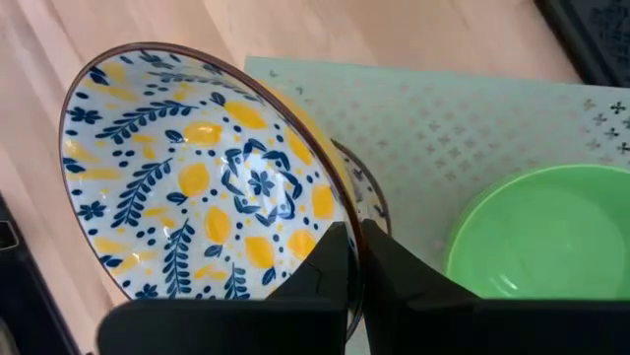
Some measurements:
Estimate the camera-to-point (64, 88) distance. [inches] 18.0 inches
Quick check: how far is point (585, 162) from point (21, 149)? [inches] 26.6 inches
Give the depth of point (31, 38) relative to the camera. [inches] 18.4 inches
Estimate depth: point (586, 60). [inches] 12.0 inches
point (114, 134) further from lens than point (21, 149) no
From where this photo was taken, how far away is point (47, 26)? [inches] 18.1 inches
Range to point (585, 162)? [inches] 7.7 inches
